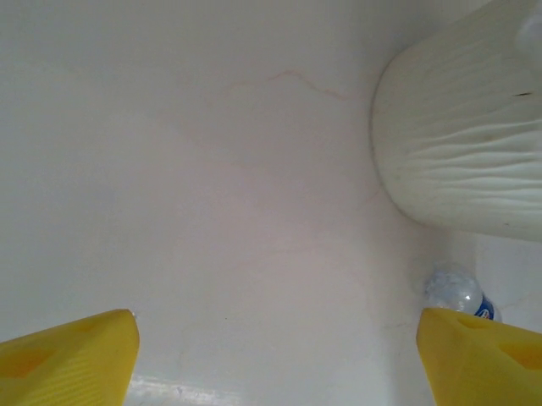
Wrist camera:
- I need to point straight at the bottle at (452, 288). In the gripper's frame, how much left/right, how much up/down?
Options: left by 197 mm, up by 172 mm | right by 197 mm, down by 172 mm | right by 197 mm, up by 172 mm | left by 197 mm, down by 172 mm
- right by 197 mm, down by 172 mm
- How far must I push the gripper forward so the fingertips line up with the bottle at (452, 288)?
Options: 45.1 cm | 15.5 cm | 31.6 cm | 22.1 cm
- 22.1 cm
